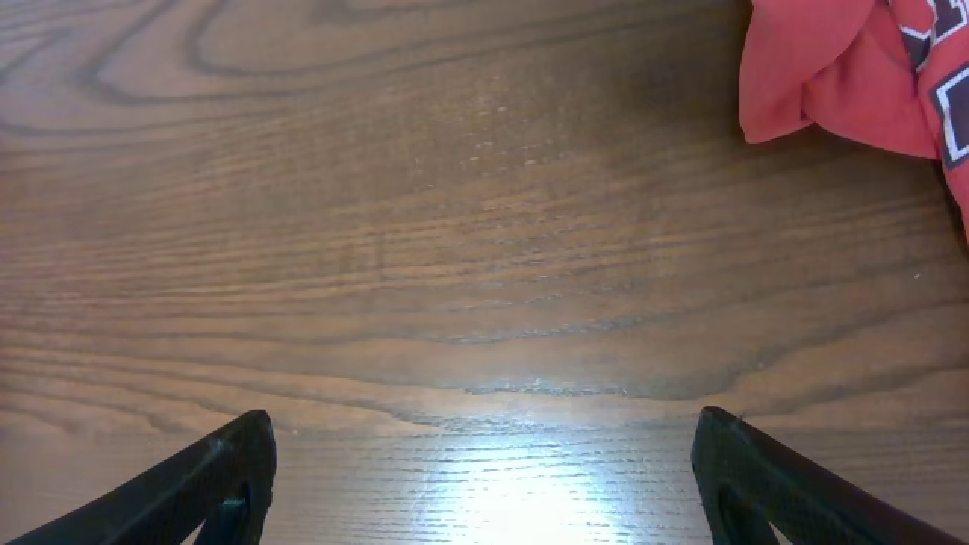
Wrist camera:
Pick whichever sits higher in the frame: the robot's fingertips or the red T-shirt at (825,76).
The red T-shirt at (825,76)
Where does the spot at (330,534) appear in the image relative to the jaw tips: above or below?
Below
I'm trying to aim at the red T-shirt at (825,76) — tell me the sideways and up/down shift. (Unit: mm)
Right: 134 millimetres, up: 61 millimetres
